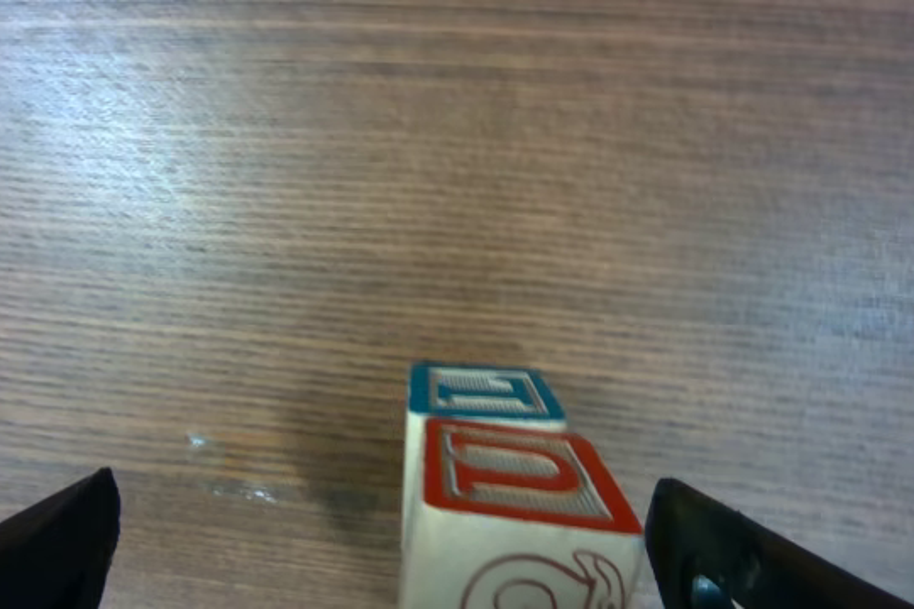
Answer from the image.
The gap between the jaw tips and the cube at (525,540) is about 31 mm.
